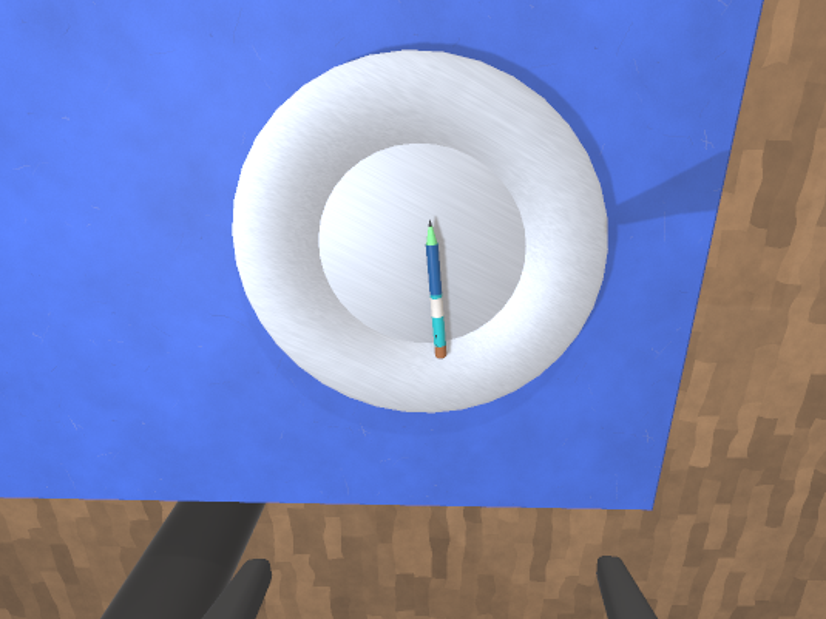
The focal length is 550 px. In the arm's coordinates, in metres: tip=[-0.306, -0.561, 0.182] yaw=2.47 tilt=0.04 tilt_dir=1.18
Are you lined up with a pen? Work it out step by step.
Pen: pixel (436, 294)
Going straight down, the gripper lands at: (451, 263)
Offset right in the image ≈ -0.010 m
Offset up in the image ≈ -0.015 m
Image right, in the arm's axes = (cos(yaw), sin(yaw)) = (cos(2.47), sin(2.47)) = (-0.783, 0.622)
Image up, in the arm's axes = (-sin(yaw), cos(yaw)) = (-0.622, -0.783)
Move = offset right · image right + offset up · image up = -0.010 · (-0.783, 0.622) + (-0.015) · (-0.622, -0.783) = (0.017, 0.006) m
New position = tip + move = (-0.306, -0.561) + (0.017, 0.006) = (-0.289, -0.555) m
Distance to move = √(0.017² + 0.006²) = 0.018 m
Lined up (within 0.02 m)? 0.018 < 0.02, so yes
